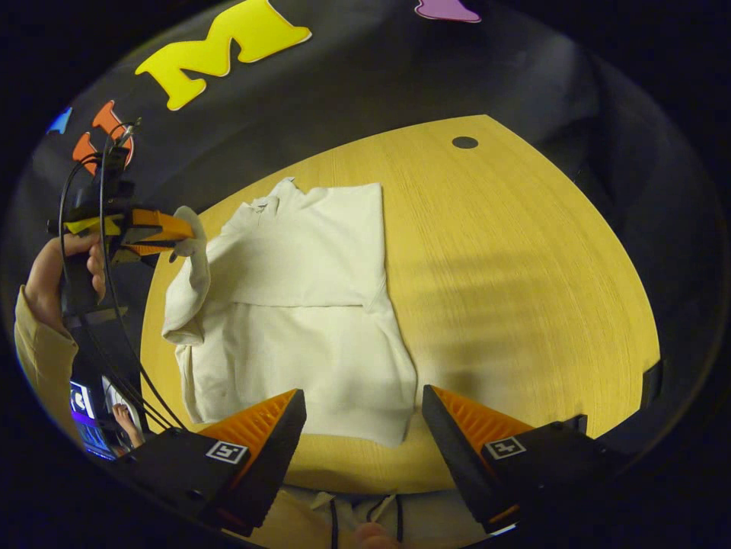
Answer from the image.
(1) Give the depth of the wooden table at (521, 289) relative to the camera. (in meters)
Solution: Approximately 0.262 m
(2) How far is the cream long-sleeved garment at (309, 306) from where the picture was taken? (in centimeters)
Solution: Approximately 34.2 cm
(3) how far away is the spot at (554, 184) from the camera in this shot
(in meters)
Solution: Approximately 0.308 m
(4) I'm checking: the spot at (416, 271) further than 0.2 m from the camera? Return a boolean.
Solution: True
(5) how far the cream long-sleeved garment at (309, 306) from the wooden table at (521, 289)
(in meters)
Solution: Approximately 0.291 m
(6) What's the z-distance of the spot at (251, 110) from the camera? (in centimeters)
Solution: Approximately 38.8 cm
